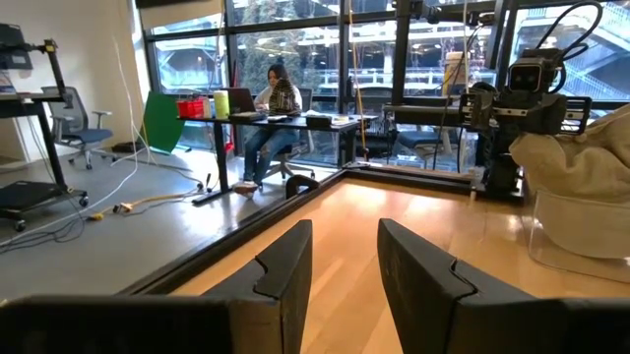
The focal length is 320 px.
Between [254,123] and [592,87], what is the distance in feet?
9.337

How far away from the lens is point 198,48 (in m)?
4.068

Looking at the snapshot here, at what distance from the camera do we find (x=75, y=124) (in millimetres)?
4094

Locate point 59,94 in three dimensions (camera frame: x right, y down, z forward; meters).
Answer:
(-2.020, -0.667, 2.463)

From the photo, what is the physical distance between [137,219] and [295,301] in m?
2.956

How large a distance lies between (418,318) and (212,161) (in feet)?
13.997

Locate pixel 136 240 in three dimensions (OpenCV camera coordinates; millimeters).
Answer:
(-1306, 433, 2274)

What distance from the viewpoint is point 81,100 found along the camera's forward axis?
4178mm

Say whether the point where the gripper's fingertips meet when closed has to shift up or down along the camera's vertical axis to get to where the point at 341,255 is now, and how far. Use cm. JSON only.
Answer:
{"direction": "down", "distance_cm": 9.3}

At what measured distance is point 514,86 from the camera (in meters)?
0.532

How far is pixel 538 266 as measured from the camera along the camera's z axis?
444 mm

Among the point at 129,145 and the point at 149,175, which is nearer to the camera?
the point at 149,175

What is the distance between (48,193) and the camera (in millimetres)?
2668

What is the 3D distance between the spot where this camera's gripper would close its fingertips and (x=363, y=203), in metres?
0.578

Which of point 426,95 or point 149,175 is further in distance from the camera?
point 149,175

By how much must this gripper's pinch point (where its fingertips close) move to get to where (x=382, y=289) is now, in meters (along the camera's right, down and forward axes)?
(0.071, 0.119, 0.291)

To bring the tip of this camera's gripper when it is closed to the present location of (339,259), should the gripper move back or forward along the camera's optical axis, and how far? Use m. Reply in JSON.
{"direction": "forward", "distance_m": 0.360}

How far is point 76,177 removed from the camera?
3.636 m

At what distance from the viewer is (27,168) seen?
387.3 cm

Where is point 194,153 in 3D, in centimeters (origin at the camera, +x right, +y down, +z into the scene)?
(-176.0, -37.4, 452.4)

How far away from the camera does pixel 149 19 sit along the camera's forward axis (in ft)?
13.484

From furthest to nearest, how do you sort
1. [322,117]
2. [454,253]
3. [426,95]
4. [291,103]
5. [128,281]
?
[291,103]
[322,117]
[128,281]
[426,95]
[454,253]

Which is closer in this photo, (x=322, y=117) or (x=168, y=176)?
(x=322, y=117)

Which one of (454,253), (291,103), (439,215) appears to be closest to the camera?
(454,253)

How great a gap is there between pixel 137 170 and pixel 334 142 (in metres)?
2.445

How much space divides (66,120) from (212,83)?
74.00 inches

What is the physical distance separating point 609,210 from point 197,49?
449.7 cm
